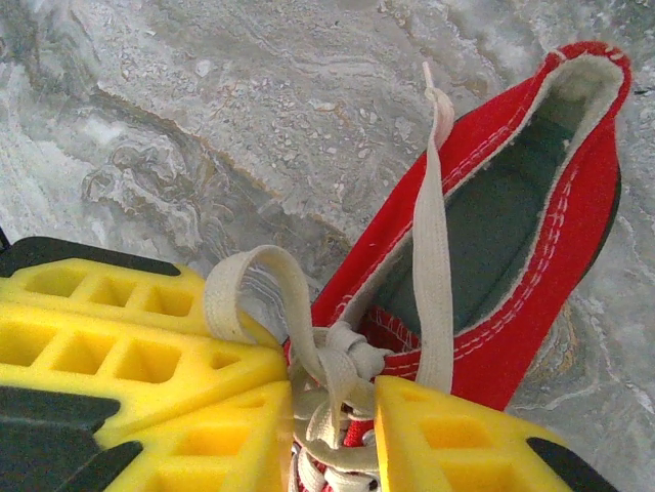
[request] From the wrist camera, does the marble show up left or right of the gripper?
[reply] Left.
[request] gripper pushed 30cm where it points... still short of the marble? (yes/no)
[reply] No.
